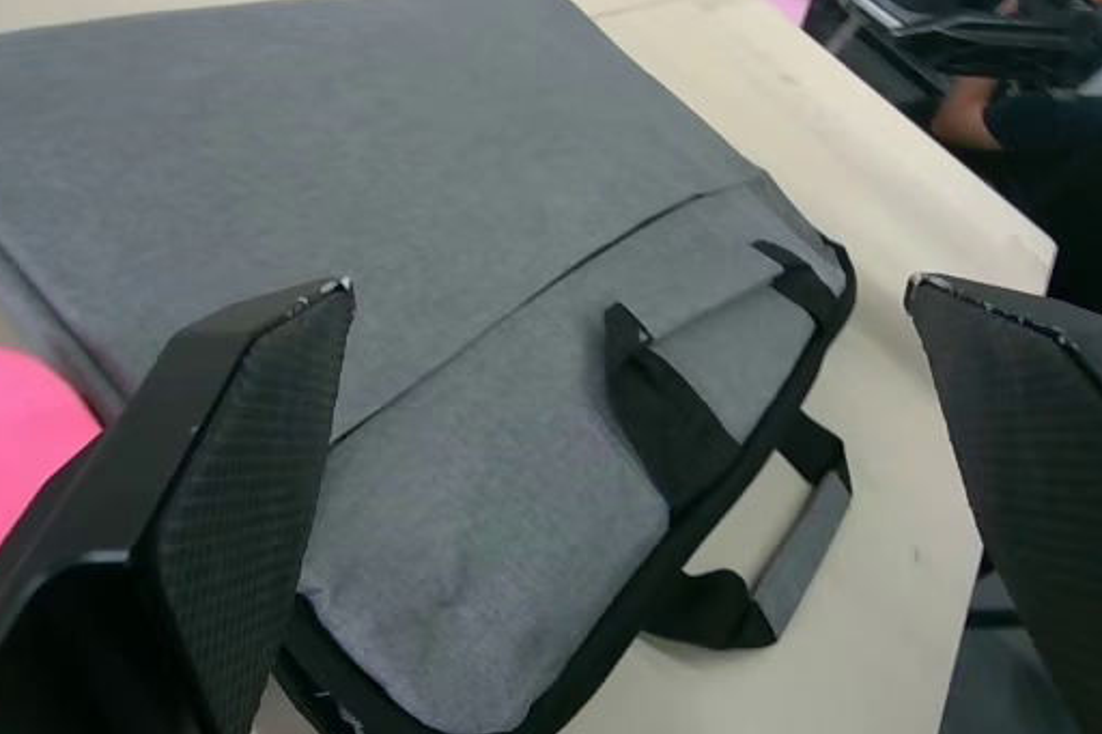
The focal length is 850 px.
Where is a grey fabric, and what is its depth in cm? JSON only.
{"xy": [496, 556], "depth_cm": 23.0}
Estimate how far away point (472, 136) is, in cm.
35.7
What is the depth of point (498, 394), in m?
0.27
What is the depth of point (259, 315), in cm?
8.3
